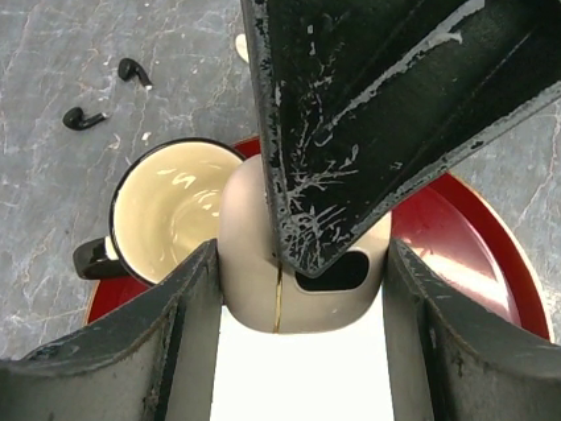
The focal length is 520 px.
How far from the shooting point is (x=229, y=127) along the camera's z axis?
39.6cm

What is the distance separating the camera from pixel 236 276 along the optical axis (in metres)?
0.134

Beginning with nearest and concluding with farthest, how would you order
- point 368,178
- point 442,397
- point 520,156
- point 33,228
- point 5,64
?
point 442,397 → point 368,178 → point 520,156 → point 33,228 → point 5,64

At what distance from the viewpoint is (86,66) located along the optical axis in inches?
16.65

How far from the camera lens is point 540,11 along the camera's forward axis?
79 mm

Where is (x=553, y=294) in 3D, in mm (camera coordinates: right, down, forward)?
(185, 57, 341)

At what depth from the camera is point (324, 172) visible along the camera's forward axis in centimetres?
10.4

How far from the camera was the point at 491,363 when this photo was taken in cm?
6.7

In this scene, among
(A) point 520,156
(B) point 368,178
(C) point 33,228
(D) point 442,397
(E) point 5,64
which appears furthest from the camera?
(E) point 5,64

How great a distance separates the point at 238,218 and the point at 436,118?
0.055 metres

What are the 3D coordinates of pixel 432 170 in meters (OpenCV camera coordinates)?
(0.031, -0.008, 0.102)

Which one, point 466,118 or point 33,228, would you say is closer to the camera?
point 466,118

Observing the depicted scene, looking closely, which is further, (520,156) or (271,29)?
(520,156)

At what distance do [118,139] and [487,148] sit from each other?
27.9 centimetres

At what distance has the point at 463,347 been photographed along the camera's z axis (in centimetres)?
7.6

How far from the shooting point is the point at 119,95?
1.357 ft

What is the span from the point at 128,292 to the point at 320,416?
0.153 m

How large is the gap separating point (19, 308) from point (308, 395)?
0.715 feet

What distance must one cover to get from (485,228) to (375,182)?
10.45 inches

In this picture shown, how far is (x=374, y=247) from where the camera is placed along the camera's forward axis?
0.430 feet

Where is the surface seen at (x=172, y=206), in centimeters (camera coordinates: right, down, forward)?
(-7.3, -0.3, 35.8)
